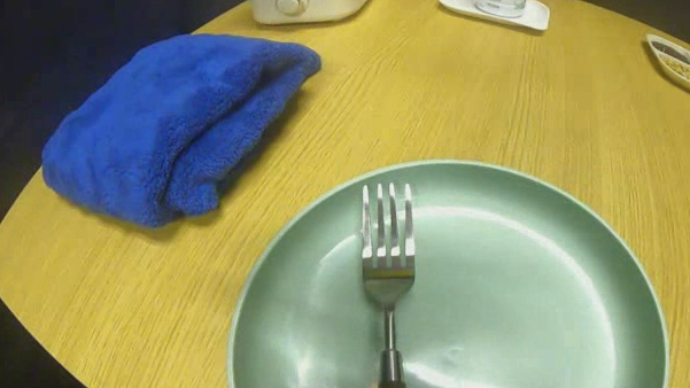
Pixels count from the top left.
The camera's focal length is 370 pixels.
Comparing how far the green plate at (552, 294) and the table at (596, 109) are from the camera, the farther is the table.
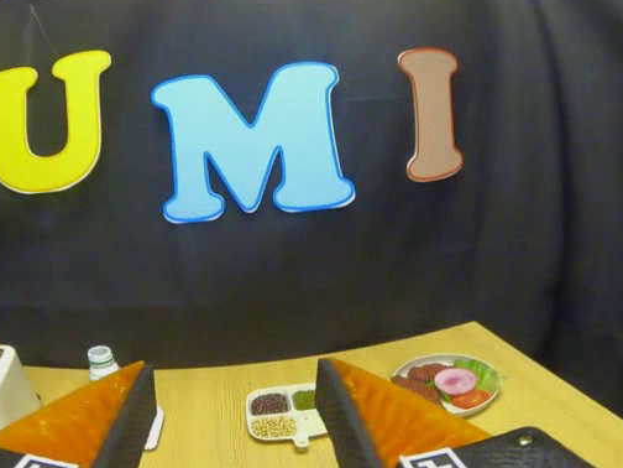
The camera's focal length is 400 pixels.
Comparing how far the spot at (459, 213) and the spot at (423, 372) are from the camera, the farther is the spot at (459, 213).
